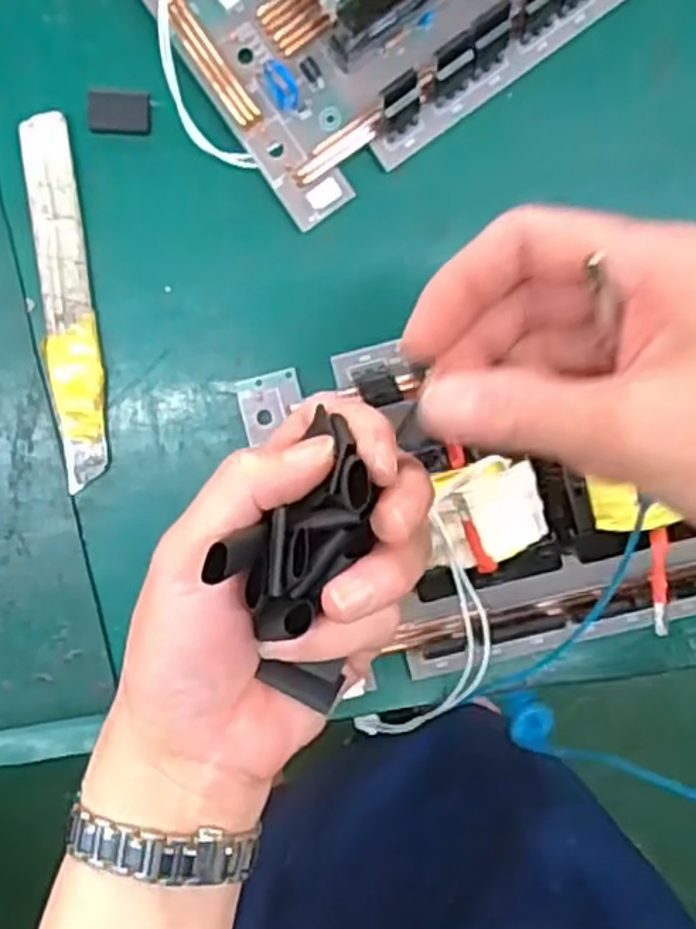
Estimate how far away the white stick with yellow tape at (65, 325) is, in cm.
36.8
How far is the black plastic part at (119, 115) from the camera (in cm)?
36.2
